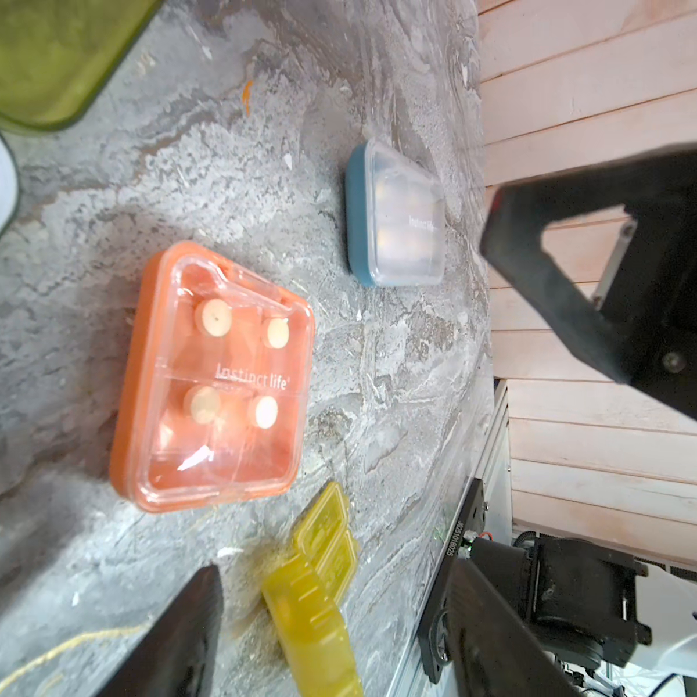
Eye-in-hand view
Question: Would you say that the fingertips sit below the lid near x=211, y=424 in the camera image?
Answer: yes

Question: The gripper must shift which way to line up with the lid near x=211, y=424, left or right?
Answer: left

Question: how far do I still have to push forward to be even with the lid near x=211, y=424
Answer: 33 millimeters

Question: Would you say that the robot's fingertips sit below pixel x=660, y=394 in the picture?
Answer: yes

